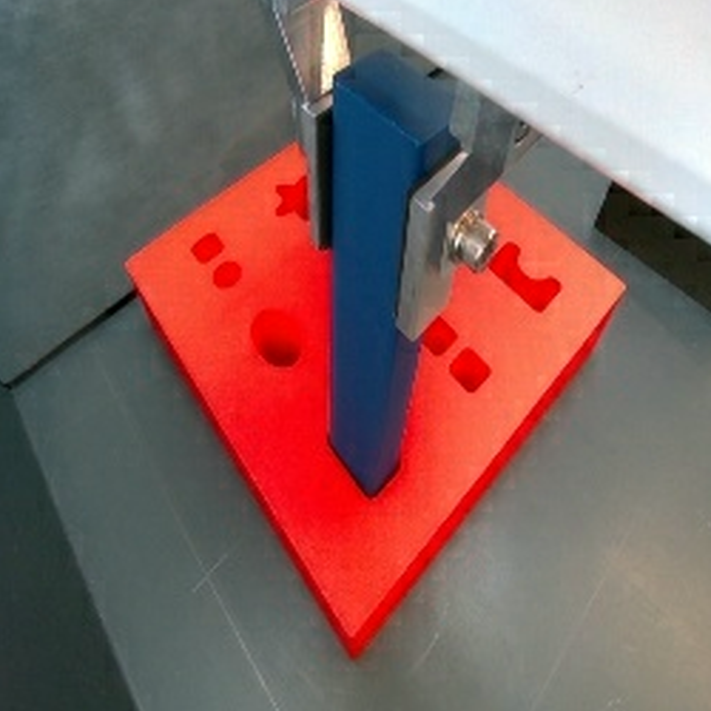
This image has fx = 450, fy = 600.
The z-distance from the camera to pixel (x=590, y=445) is 283 mm.
Pixel (x=46, y=610) sits deeper in the scene than pixel (x=570, y=143), by 141 mm.
Measured in 3D, the distance from pixel (x=100, y=635) to pixel (x=652, y=305) is 398 mm.
